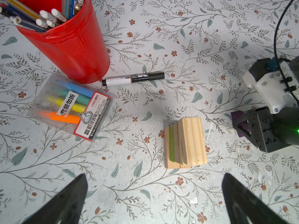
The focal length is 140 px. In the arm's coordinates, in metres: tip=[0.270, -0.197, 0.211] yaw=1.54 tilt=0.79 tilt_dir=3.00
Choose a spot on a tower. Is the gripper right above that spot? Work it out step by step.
Tower: at (185, 141)
Spot straight below the gripper: (142, 162)
Error right in the image ≈ 0.055 m
Error up in the image ≈ 0.032 m
Image right, in the arm's axes = (cos(yaw), sin(yaw)) = (cos(1.54), sin(1.54)) = (0.031, 1.000)
Image up, in the arm's axes = (-sin(yaw), cos(yaw)) = (-1.000, 0.031)
Move = error right × image right + error up × image up = 0.055 × (0.031, 1.000) + 0.032 × (-1.000, 0.031) = (-0.030, 0.056) m
Target = tip + move = (0.270, -0.197) + (-0.030, 0.056) = (0.240, -0.141) m
Length of the move = √((-0.030)² + 0.056²) = 0.064 m
Lined up (within 0.02 m)? 0.064 ≥ 0.02, so no
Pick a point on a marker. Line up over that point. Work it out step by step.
Marker: at (132, 78)
Spot straight below the gripper: (142, 162)
Error right in the image ≈ -0.027 m
Error up in the image ≈ 0.169 m
Image right, in the arm's axes = (cos(yaw), sin(yaw)) = (cos(1.54), sin(1.54)) = (0.031, 1.000)
Image up, in the arm's axes = (-sin(yaw), cos(yaw)) = (-1.000, 0.031)
Move = error right × image right + error up × image up = -0.027 × (0.031, 1.000) + 0.169 × (-1.000, 0.031) = (-0.170, -0.022) m
Target = tip + move = (0.270, -0.197) + (-0.170, -0.022) = (0.100, -0.219) m
Length of the move = √((-0.170)² + (-0.022)²) = 0.171 m
Lined up before the move (within 0.02 m)? 0.171 ≥ 0.02, so no
